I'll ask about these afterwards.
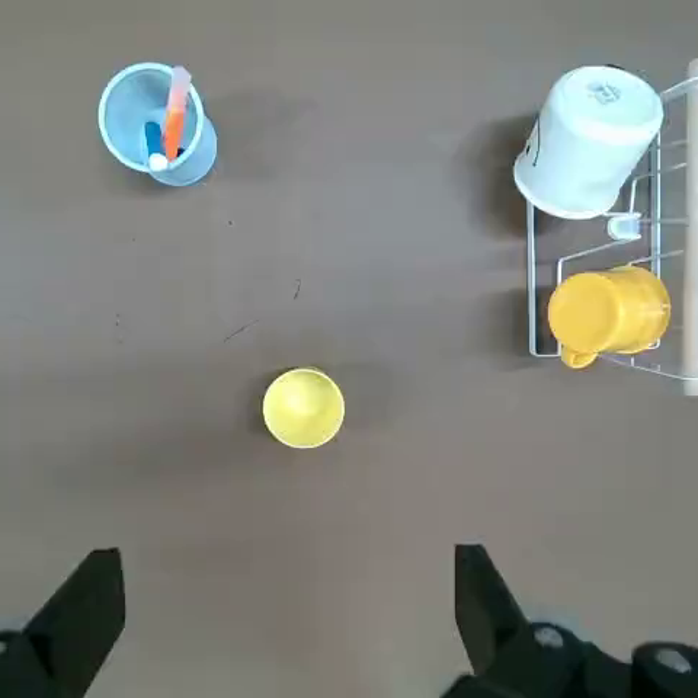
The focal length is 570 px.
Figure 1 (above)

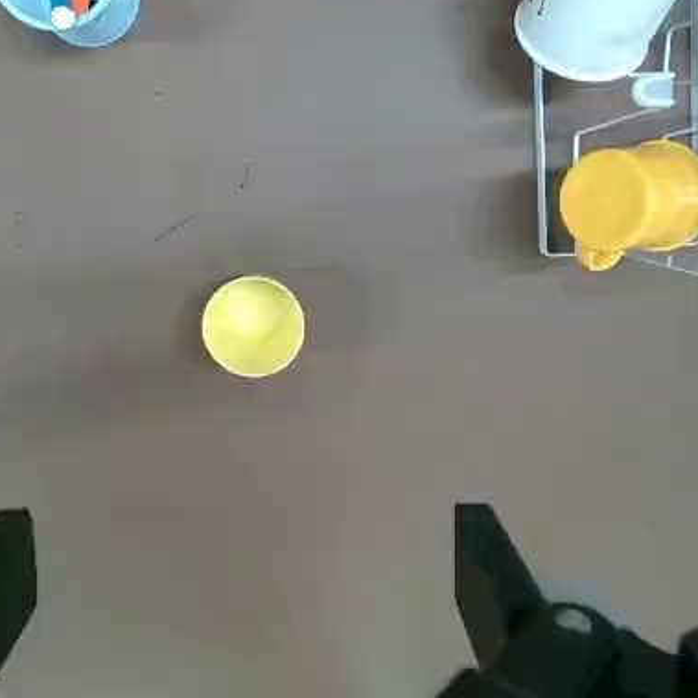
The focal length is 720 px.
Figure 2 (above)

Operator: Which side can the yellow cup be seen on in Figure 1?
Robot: right
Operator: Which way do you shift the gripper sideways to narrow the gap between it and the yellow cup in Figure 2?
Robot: right
